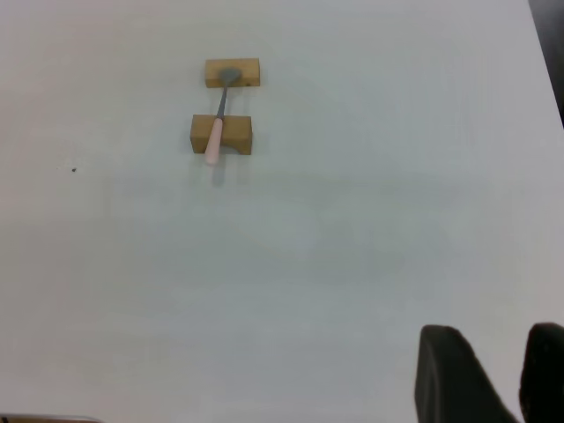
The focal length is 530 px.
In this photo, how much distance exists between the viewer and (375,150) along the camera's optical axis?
1.869 feet

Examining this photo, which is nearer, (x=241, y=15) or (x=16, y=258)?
(x=16, y=258)

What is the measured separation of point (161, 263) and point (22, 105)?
252mm

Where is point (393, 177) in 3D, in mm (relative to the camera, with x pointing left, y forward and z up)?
(-120, 554, 40)

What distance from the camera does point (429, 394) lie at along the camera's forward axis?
0.097 metres

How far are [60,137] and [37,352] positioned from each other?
22.9 cm

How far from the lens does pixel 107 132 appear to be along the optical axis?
57.5 centimetres

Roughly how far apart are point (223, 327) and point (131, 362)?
0.082 metres

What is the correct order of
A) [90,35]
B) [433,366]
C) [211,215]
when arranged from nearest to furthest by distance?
[433,366] < [211,215] < [90,35]

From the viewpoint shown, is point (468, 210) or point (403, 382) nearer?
point (403, 382)

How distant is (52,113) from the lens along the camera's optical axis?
586mm

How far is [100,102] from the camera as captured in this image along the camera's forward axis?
1.947 ft

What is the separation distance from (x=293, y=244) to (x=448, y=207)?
0.531ft

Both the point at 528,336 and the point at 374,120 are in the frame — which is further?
the point at 374,120

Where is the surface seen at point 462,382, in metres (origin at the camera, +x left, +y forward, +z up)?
(-0.033, 0.096, -0.030)

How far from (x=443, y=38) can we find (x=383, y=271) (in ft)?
1.052

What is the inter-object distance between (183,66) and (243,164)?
15.3 cm

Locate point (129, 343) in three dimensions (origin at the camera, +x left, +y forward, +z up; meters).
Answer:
(0.128, 0.467, -0.110)

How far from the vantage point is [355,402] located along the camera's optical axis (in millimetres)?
447

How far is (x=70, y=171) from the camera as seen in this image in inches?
21.67

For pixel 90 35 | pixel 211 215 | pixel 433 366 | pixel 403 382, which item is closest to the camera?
pixel 433 366

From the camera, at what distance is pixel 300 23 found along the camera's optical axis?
2.160ft

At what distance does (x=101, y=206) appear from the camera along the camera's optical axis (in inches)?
20.91
